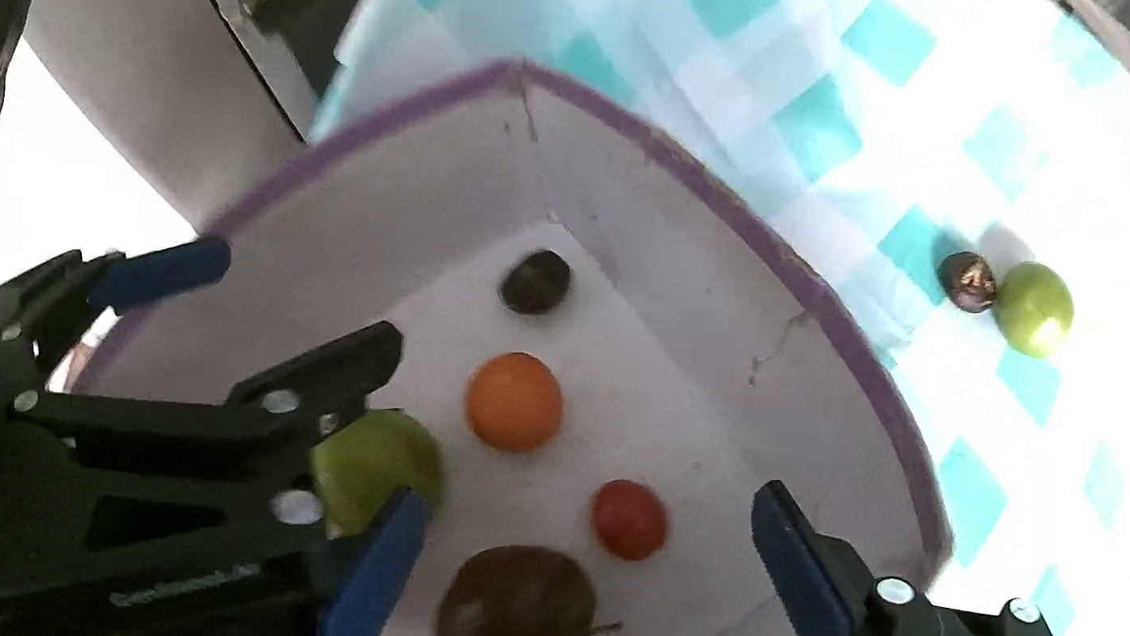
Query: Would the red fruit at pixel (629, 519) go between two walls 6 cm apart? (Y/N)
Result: Y.
